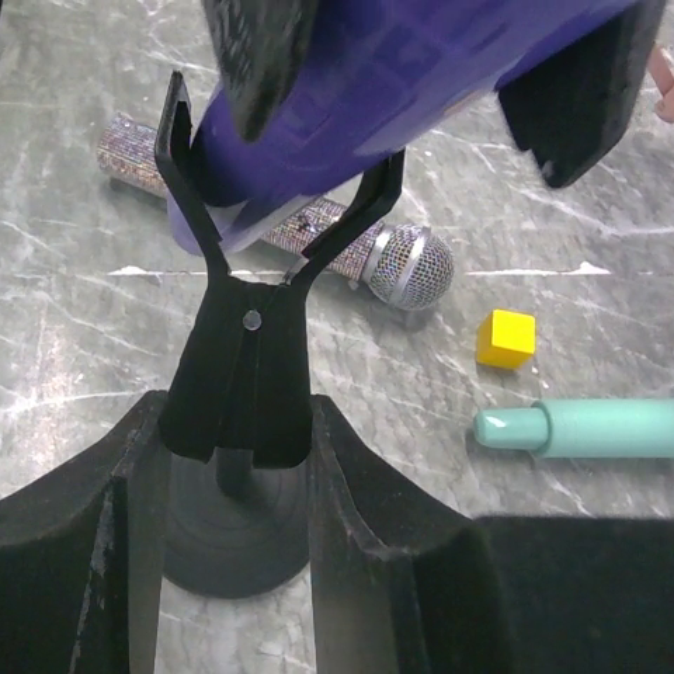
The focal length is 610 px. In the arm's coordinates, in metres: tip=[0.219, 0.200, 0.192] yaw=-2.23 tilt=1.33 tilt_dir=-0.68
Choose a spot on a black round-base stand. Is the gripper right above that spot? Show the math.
Black round-base stand: pixel (238, 551)
Going straight down, the gripper lands at: (240, 410)
Error right in the picture ≈ 0.004 m
Error up in the picture ≈ -0.011 m
Picture right, in the arm's axes = (cos(yaw), sin(yaw)) = (cos(-2.23), sin(-2.23)) = (-0.612, -0.790)
Picture up, in the arm's axes = (-sin(yaw), cos(yaw)) = (0.790, -0.612)
Move = error right × picture right + error up × picture up = 0.004 × (-0.612, -0.790) + (-0.011) × (0.790, -0.612) = (-0.011, 0.004) m
Goal = tip + move = (0.219, 0.200) + (-0.011, 0.004) = (0.208, 0.204) m
Length of the move = √((-0.011)² + 0.004²) = 0.012 m
Lined up (within 0.02 m)? 0.012 < 0.02, so yes
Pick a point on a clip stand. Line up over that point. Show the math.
Clip stand: pixel (233, 424)
Going straight down, the gripper lands at: (240, 410)
Error right in the picture ≈ -0.002 m
Error up in the picture ≈ -0.010 m
Picture right, in the arm's axes = (cos(yaw), sin(yaw)) = (cos(-2.23), sin(-2.23)) = (-0.612, -0.790)
Picture up, in the arm's axes = (-sin(yaw), cos(yaw)) = (0.790, -0.612)
Move = error right × picture right + error up × picture up = -0.002 × (-0.612, -0.790) + (-0.010) × (0.790, -0.612) = (-0.007, 0.008) m
Goal = tip + move = (0.219, 0.200) + (-0.007, 0.008) = (0.212, 0.208) m
Length of the move = √((-0.007)² + 0.008²) = 0.011 m
Lined up before moving (within 0.02 m)? 0.011 < 0.02, so yes
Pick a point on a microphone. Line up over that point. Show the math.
Microphone: pixel (399, 259)
Going straight down, the gripper lands at: (240, 410)
Error right in the picture ≈ 0.091 m
Error up in the picture ≈ 0.142 m
Picture right, in the arm's axes = (cos(yaw), sin(yaw)) = (cos(-2.23), sin(-2.23)) = (-0.612, -0.790)
Picture up, in the arm's axes = (-sin(yaw), cos(yaw)) = (0.790, -0.612)
Move = error right × picture right + error up × picture up = 0.091 × (-0.612, -0.790) + 0.142 × (0.790, -0.612) = (0.056, -0.159) m
Goal = tip + move = (0.219, 0.200) + (0.056, -0.159) = (0.275, 0.041) m
Length of the move = √(0.056² + (-0.159)²) = 0.169 m
Lined up before moving (within 0.02 m)? 0.169 ≥ 0.02, so no
